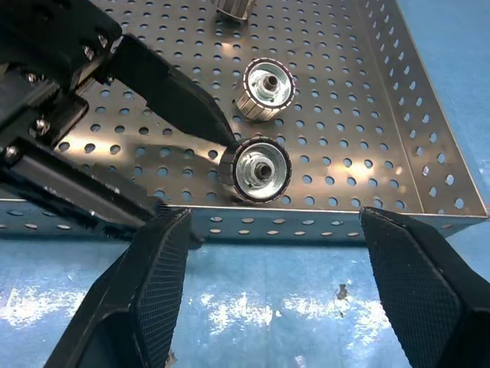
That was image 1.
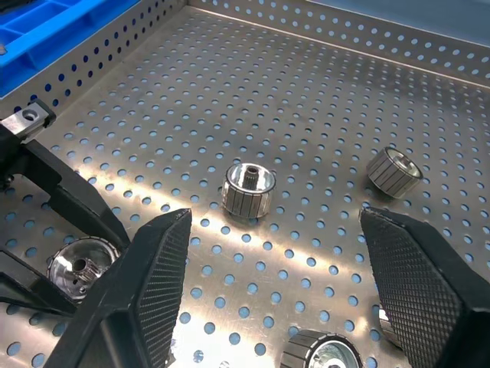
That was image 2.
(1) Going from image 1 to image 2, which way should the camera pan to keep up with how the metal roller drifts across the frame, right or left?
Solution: Right
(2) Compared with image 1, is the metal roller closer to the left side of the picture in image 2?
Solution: No
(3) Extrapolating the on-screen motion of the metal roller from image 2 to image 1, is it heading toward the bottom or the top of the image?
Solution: The top
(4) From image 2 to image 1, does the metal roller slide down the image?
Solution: No
